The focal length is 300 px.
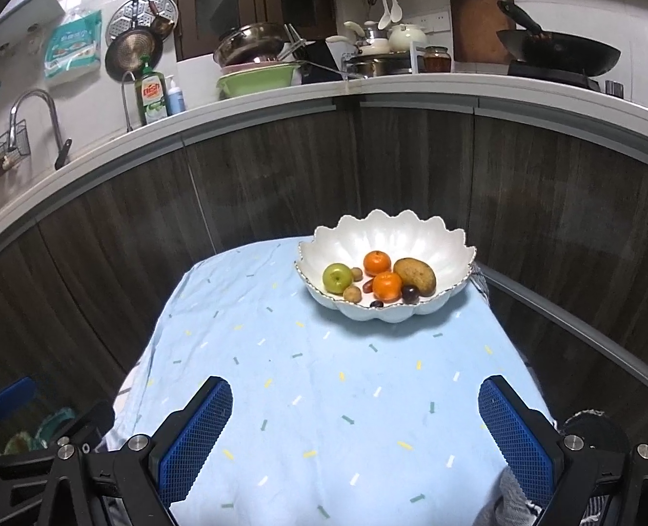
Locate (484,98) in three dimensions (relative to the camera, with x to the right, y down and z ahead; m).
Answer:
(0.271, -0.300, 0.420)

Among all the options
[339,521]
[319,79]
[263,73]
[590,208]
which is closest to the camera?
[339,521]

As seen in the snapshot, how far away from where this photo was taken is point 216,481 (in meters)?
0.246

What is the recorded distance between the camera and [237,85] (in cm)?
84.1

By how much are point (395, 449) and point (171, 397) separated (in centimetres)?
30.2

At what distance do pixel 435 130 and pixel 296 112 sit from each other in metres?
0.340

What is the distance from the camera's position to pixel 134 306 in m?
0.651

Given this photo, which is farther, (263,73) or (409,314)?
(263,73)

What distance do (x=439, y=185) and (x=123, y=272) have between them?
2.465 feet

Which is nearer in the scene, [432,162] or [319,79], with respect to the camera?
[432,162]

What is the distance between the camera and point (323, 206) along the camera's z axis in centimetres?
83.9

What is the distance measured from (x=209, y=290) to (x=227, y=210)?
0.232 m

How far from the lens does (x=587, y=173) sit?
12.02 inches

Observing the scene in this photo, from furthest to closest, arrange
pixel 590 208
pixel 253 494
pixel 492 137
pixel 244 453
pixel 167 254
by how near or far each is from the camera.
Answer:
pixel 167 254, pixel 492 137, pixel 590 208, pixel 244 453, pixel 253 494

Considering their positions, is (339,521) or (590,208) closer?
(339,521)

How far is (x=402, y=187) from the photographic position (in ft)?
2.321

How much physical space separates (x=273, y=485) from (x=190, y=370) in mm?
218

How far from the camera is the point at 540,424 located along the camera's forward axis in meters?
0.062

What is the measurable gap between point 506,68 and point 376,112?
567 mm

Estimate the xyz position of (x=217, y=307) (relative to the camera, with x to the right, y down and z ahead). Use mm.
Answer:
(-189, 76, 507)

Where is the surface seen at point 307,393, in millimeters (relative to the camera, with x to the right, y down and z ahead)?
(-22, 156, 339)

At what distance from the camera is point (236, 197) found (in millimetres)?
699

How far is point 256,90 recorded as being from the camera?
0.883m
